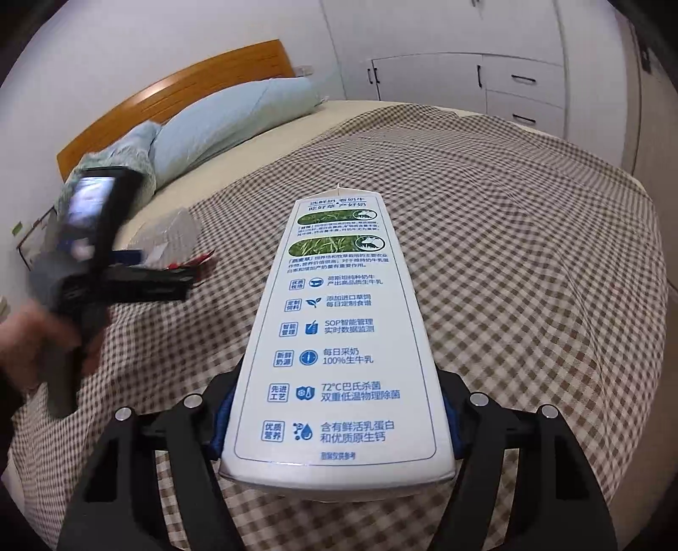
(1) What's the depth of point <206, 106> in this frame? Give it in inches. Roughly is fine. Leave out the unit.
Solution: 34
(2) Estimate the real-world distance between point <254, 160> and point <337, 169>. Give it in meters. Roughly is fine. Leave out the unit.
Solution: 0.33
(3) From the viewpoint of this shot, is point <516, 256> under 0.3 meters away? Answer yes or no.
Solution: Yes.
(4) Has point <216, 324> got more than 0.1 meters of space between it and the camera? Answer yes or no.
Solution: Yes.
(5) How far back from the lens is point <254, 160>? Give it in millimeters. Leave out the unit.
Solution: 600
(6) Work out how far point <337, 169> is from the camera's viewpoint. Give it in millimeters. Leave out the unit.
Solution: 393
